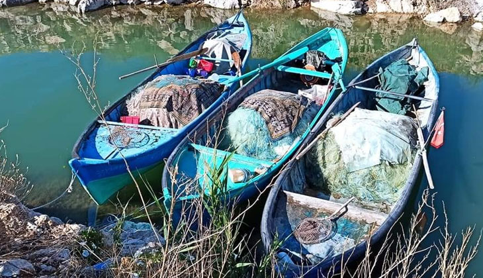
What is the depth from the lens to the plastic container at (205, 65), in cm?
944.5
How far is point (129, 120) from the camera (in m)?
7.539
